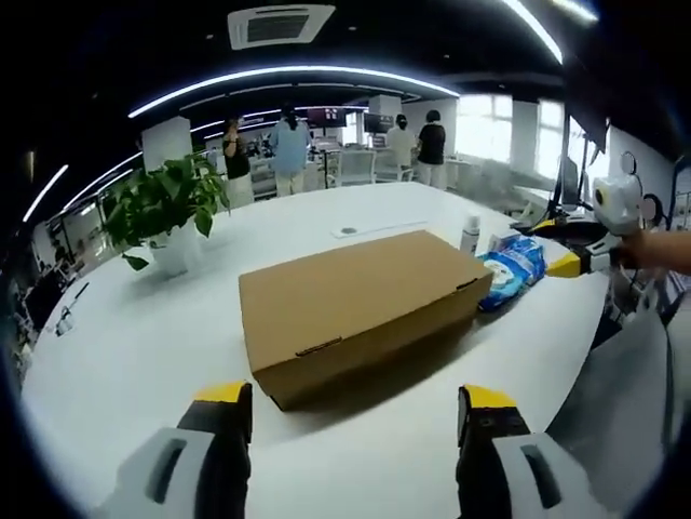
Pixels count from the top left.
The distance from the plain brown cardboard shoe box at 362,314 to the small white spray bottle at 470,233 is 301 mm.
As the crow flies, point 489,349 to point 514,221 is 736 mm.
Measured from the camera, point 428,180 sits behind the small white spray bottle at 470,233 by 2878 mm.
